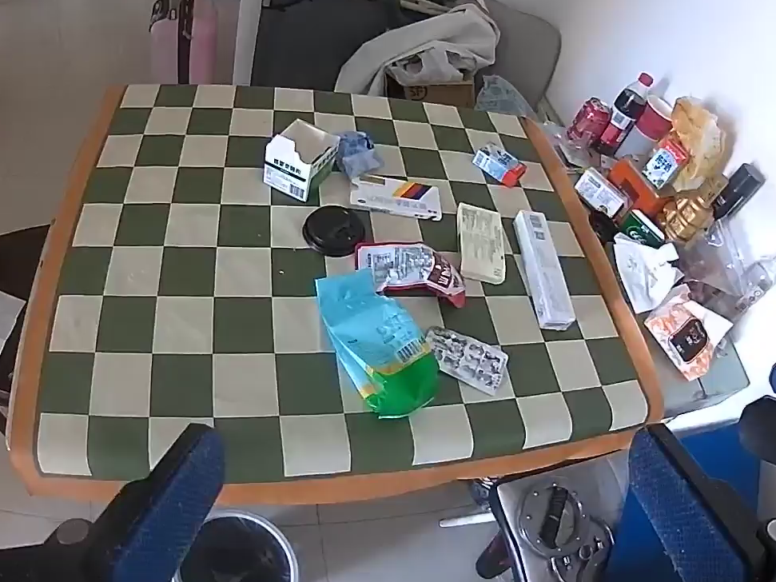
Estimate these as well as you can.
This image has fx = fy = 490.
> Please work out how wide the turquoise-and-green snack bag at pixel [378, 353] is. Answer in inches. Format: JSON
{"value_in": 4}
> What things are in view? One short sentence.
A checkered table holds boxes, snack packets, a blister pack and a black lid, with a cola bottle, a can and other clutter beside it.
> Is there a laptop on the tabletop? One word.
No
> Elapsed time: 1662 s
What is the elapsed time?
1662 s
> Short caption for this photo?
Packaging scattered on a checkered table
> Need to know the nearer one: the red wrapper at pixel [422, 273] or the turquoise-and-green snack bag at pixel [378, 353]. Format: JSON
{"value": "turquoise-and-green snack bag"}
